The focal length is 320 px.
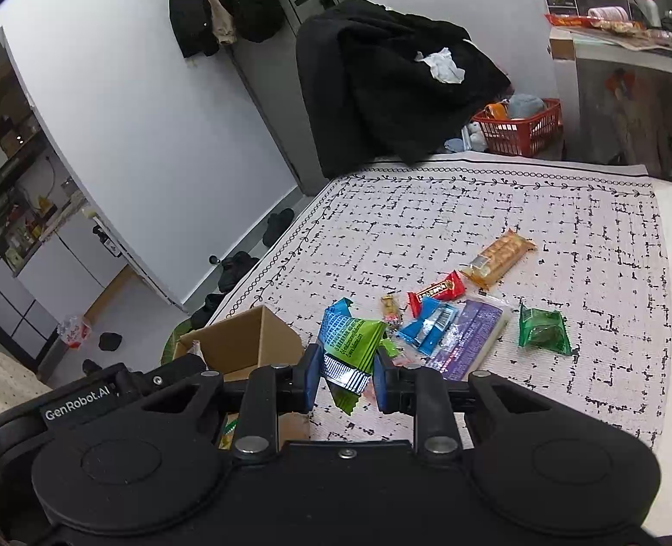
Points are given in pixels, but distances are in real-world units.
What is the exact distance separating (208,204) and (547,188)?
1.39 metres

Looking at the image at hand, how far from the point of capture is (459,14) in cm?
65.2

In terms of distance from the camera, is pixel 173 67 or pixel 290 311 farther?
pixel 173 67

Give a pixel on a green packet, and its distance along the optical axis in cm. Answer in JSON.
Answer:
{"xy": [351, 348], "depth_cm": 13.4}

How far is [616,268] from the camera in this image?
0.27 m

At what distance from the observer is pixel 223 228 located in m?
1.50

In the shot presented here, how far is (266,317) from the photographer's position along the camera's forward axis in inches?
13.67

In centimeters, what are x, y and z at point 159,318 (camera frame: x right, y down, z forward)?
(-95.0, 24.4, 153.0)

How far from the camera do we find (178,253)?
4.442 feet

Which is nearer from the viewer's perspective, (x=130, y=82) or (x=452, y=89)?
(x=452, y=89)

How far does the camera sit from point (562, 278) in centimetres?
30.3

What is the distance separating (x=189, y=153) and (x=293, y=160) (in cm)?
58.5

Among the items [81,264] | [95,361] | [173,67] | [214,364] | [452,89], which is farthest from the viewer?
[81,264]

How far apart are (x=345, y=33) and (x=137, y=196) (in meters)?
1.10

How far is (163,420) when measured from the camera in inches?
2.32

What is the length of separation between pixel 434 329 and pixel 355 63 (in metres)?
0.51

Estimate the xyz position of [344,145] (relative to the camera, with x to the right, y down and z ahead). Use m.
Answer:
(0.017, -0.264, 0.628)

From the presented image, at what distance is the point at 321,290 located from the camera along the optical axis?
479 millimetres
